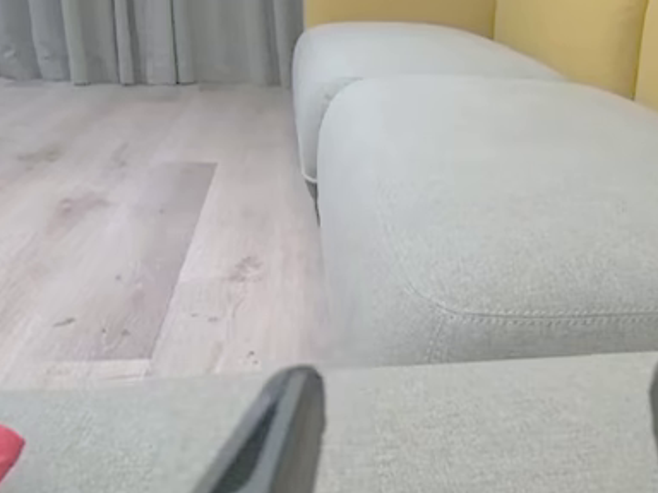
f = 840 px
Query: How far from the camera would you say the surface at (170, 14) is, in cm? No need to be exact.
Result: Approx. 353 centimetres
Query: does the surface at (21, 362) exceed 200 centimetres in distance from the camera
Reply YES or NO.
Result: NO
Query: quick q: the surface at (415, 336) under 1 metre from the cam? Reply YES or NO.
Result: YES
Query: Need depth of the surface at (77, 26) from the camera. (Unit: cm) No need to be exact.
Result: Approx. 351 centimetres
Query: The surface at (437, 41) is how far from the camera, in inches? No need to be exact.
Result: Approx. 84 inches
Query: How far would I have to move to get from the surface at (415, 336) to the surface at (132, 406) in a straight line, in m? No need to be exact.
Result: Approx. 0.28 metres
